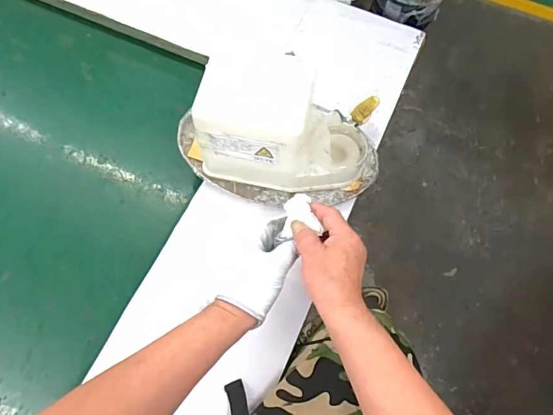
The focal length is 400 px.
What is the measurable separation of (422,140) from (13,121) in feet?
4.56

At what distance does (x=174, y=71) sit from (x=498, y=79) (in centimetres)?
157.8

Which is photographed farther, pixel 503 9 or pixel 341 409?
pixel 503 9

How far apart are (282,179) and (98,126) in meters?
0.42

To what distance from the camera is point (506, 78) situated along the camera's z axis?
1786 millimetres

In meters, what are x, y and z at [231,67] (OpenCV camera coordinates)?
(-0.062, -0.195, 0.556)

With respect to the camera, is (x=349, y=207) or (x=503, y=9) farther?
(x=503, y=9)

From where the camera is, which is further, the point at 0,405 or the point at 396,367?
the point at 0,405

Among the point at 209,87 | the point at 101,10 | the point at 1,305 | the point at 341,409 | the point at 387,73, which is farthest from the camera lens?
the point at 101,10

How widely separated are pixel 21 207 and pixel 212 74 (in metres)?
0.45

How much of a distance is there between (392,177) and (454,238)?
0.32m

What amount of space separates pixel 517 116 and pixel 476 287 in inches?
31.62

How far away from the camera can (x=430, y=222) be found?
146.8 centimetres

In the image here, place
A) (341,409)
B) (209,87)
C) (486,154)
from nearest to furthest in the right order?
(341,409) → (209,87) → (486,154)

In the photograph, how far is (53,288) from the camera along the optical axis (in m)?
0.66

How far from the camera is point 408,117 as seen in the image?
5.366ft

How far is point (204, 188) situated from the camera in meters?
0.67

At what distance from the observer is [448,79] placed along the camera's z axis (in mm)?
1721

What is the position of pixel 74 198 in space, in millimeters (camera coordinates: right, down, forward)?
(-363, -16, 726)

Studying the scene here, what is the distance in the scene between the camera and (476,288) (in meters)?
1.38

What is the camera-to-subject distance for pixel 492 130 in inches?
64.81

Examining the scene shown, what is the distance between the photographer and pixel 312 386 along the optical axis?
509 millimetres

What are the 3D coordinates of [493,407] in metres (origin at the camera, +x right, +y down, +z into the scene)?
(0.698, 0.640, 1.266)
